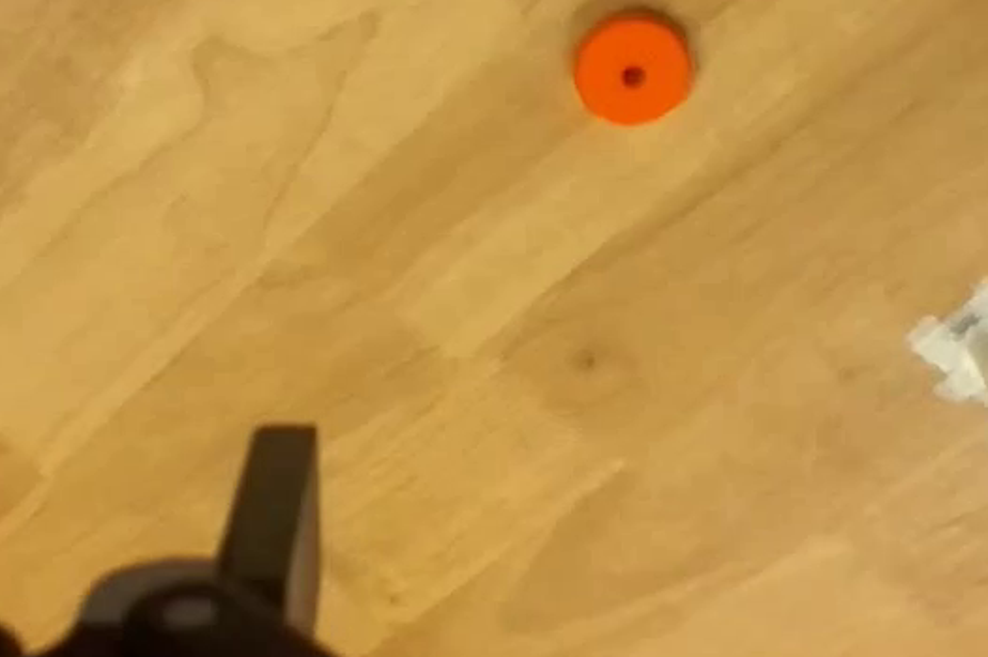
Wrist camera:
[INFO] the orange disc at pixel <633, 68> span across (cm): 4
